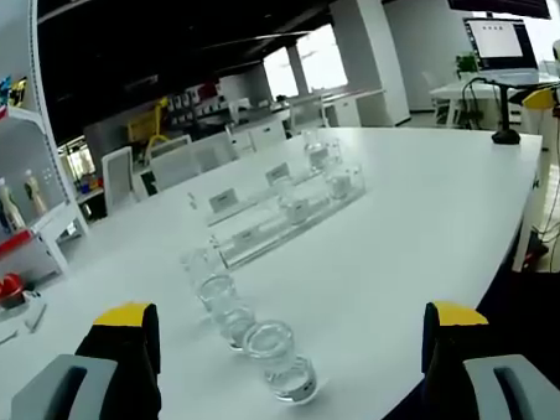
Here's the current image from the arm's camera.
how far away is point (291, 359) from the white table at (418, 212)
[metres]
0.357 m
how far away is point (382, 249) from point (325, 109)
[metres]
3.093 m
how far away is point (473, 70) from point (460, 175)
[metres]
2.536 m
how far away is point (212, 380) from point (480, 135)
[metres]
0.930 m
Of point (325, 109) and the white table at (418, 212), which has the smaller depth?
The white table at (418, 212)
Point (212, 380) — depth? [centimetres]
24.0 cm
